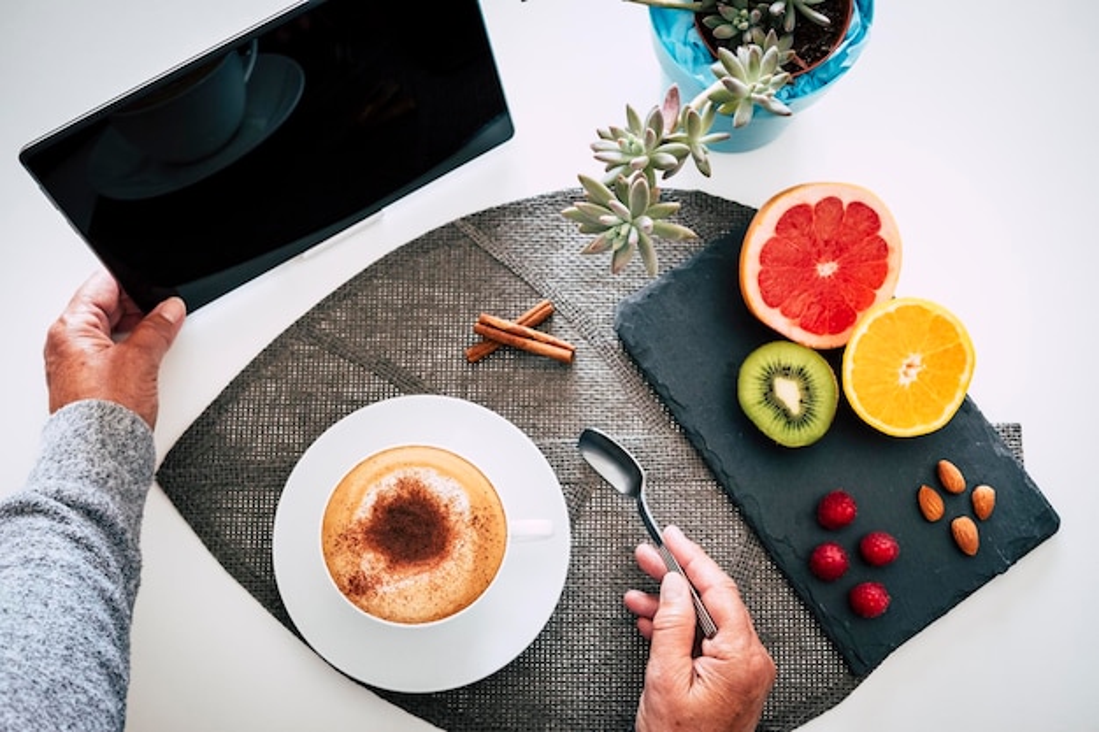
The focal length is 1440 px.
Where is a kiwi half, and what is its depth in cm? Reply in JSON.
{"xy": [789, 392], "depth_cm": 76.8}
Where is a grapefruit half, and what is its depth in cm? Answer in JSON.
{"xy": [818, 260], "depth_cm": 76.6}
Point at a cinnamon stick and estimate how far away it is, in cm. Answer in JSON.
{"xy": [525, 343], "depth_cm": 77.9}
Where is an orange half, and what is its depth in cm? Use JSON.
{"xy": [908, 367], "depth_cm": 76.5}
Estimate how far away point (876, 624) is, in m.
0.769
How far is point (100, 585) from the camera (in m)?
0.697
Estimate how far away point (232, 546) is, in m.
0.768
